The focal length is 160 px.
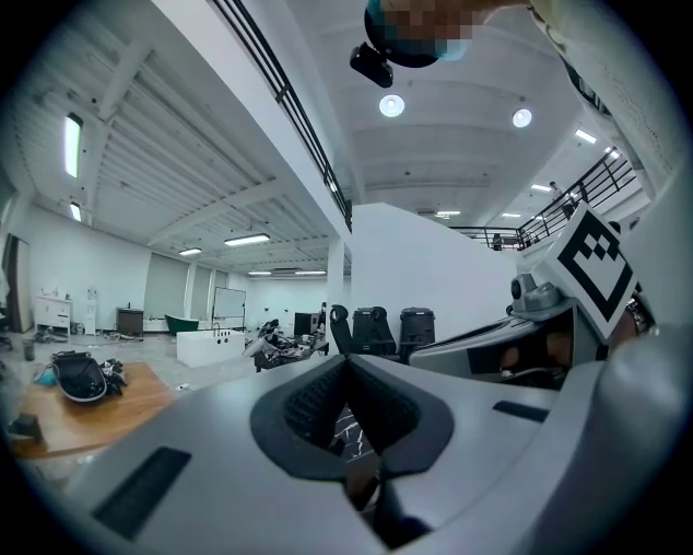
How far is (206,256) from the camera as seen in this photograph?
4488 millimetres

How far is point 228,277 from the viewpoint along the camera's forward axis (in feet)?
18.146

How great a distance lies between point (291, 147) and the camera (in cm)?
138.4

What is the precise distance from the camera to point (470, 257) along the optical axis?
3.427 meters

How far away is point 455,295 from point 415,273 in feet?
3.428

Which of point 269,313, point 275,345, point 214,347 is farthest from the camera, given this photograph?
point 269,313

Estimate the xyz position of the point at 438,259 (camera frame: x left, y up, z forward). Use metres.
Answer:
(-2.145, 0.407, 3.531)

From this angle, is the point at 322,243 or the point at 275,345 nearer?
the point at 275,345

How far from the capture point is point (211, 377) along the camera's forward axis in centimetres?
236.5

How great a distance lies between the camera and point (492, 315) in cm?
309.3

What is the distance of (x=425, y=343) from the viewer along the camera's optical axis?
8.433 ft

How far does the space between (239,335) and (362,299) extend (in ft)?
10.842

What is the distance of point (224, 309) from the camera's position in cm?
460.1

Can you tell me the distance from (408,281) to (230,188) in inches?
146.63

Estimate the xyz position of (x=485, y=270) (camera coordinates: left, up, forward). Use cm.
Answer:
(-337.6, 15.9, 330.2)

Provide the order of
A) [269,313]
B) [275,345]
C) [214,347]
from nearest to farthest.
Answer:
1. [275,345]
2. [214,347]
3. [269,313]

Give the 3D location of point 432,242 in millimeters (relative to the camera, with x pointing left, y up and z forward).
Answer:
(-2051, 839, 3643)

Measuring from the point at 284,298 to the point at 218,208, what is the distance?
450.7 cm

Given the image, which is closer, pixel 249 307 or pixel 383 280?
pixel 383 280

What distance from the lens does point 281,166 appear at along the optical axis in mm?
1443

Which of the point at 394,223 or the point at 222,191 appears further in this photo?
the point at 394,223

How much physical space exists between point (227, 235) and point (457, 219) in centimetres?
864.6

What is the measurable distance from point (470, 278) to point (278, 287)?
637.3 centimetres
